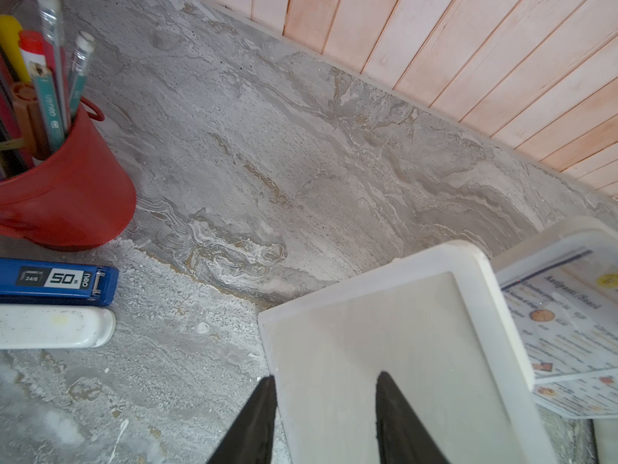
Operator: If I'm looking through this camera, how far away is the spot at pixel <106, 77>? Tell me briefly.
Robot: The spot at pixel <106, 77> has a depth from the camera of 11.7 in.
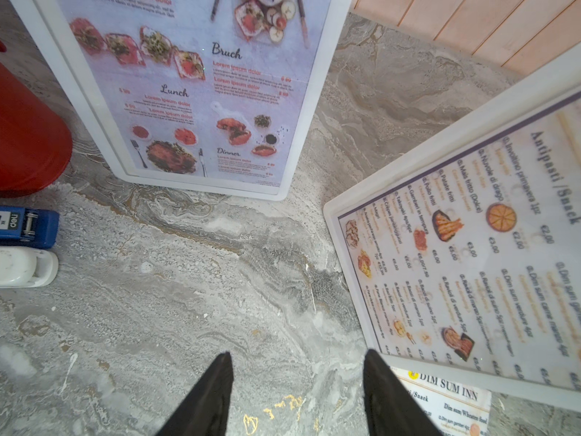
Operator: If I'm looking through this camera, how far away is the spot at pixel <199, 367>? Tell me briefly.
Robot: The spot at pixel <199, 367> has a depth from the camera of 8.9 in.
